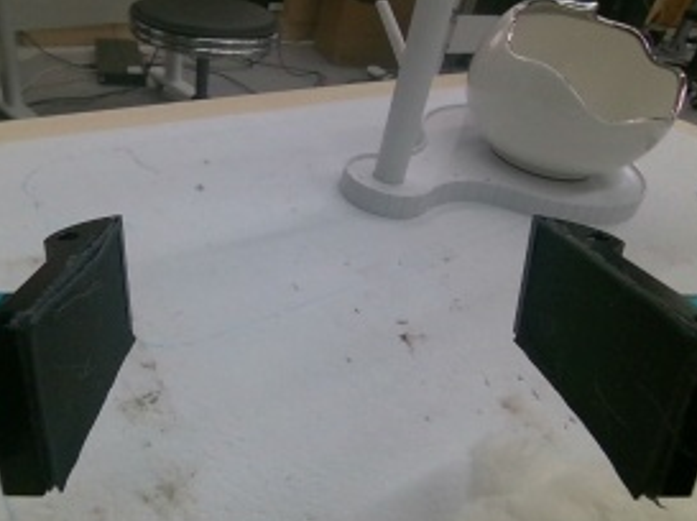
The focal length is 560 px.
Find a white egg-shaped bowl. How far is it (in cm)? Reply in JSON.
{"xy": [575, 98], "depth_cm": 32.9}
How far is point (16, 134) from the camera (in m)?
0.37
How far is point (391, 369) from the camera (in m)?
0.24
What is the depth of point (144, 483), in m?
0.18
